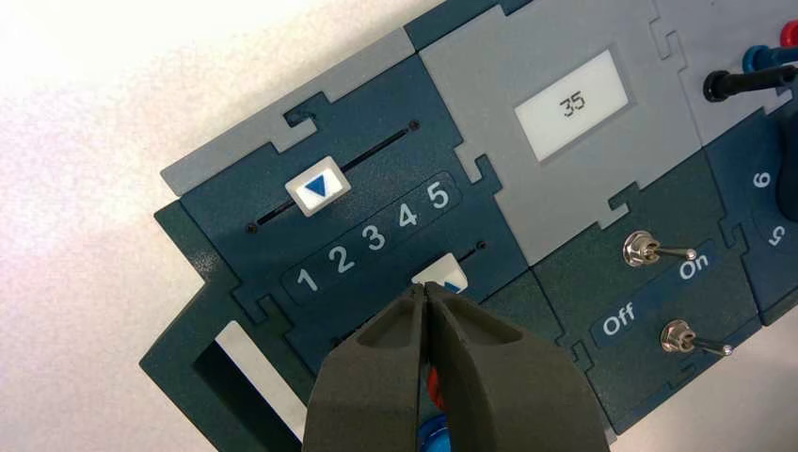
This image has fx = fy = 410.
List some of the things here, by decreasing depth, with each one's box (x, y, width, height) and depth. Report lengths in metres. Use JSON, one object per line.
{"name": "metal toggle switch", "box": [660, 319, 73, 38], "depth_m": 0.197}
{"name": "metal toggle switch", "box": [622, 231, 75, 36], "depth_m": 0.185}
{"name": "small display screen", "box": [516, 50, 114, 111], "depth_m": 0.171}

